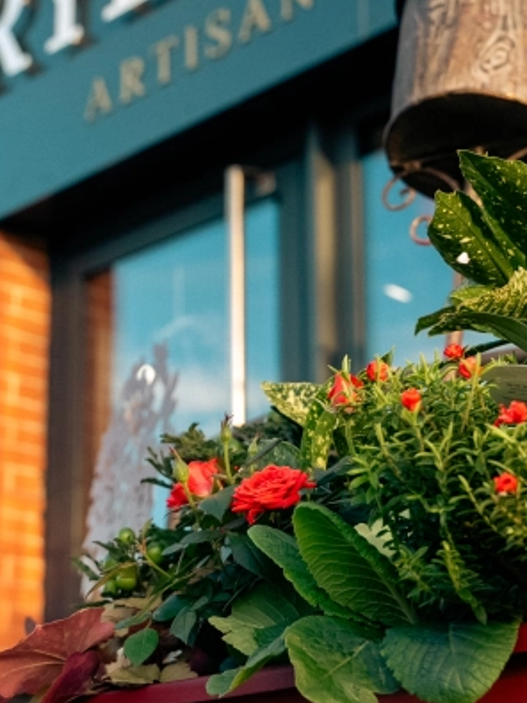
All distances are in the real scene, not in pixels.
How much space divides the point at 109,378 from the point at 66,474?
1.07 feet

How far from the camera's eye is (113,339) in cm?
466

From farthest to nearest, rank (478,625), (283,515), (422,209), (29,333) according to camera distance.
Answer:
(29,333) > (422,209) > (283,515) > (478,625)

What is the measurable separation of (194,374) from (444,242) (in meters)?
3.11

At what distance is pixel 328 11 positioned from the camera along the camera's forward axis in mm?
3861

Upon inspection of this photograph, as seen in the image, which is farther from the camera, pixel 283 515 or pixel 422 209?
pixel 422 209

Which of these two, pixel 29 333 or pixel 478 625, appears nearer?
pixel 478 625

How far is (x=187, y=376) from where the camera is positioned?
4369 millimetres

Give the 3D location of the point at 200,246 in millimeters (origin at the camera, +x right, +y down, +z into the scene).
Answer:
(-183, -302, 4407)

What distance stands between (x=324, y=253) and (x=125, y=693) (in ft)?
9.23

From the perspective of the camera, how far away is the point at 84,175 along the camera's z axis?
14.5 ft

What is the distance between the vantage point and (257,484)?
1.15 m

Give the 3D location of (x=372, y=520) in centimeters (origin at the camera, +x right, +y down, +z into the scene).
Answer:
(7, 11, 103)

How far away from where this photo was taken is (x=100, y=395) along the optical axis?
15.2ft

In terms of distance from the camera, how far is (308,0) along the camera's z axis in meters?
3.92

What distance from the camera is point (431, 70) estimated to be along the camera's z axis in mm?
2144

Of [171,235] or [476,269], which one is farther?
[171,235]

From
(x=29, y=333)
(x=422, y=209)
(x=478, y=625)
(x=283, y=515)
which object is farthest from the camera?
(x=29, y=333)

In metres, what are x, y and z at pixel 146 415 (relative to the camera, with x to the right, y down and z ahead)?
(-0.16, 0.09, 2.13)

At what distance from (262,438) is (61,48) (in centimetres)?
344

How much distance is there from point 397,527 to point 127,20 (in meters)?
3.61

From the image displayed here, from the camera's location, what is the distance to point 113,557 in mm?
1385

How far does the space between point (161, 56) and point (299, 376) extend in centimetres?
104
